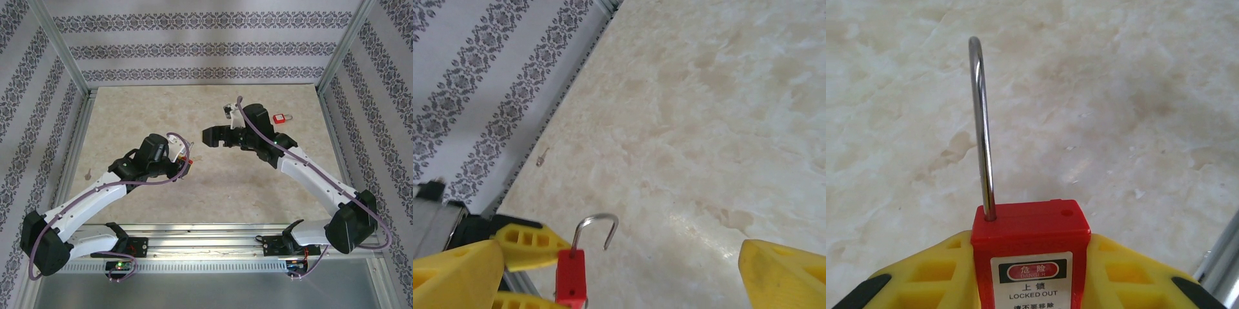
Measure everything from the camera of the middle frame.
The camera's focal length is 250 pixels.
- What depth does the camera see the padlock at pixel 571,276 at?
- approx. 18.7cm
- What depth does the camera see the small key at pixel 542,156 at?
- approx. 62.4cm
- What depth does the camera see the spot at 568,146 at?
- approx. 57.5cm
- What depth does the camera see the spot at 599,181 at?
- approx. 47.4cm
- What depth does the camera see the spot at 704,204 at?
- approx. 34.0cm
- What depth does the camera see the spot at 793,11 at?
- approx. 37.4cm
